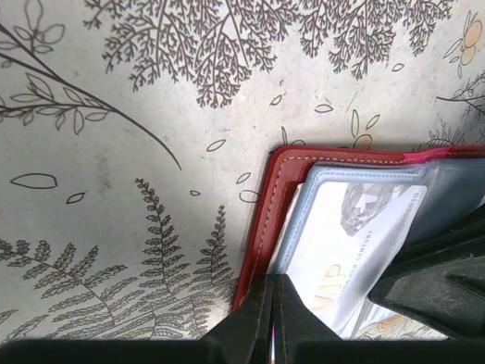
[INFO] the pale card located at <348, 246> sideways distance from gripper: right by 2.9 centimetres
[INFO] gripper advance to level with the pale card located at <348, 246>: 1.3 centimetres
